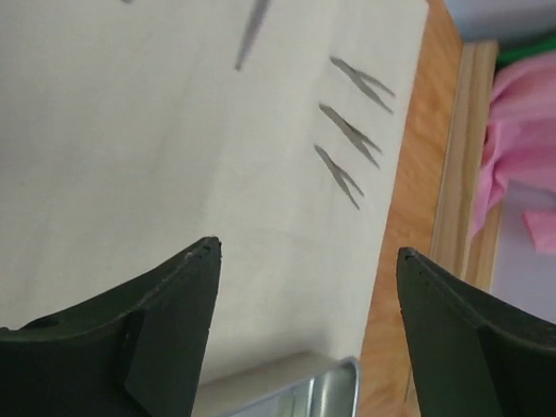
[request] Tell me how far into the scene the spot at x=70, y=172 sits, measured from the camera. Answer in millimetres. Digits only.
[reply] 198
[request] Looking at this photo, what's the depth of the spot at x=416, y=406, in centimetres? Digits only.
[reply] 63.7
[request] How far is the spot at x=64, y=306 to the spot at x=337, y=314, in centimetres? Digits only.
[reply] 26.5
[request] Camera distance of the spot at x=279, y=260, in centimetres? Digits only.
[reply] 32.6
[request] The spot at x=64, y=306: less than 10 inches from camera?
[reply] Yes
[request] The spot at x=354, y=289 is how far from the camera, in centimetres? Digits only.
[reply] 42.8
